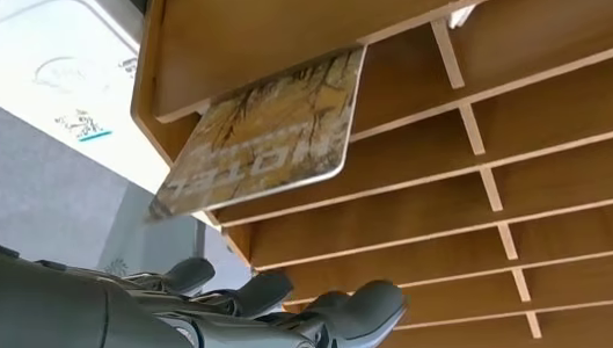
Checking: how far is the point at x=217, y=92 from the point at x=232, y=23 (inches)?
About 1.1 in, straight-line.
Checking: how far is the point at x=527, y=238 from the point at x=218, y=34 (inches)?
About 5.4 in, straight-line.
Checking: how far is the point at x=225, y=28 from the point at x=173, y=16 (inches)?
About 1.3 in, straight-line.
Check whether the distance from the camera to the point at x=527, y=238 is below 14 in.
yep
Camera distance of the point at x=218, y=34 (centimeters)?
Approximately 17.5 cm.
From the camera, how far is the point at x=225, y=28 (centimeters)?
Close to 17.4 cm.
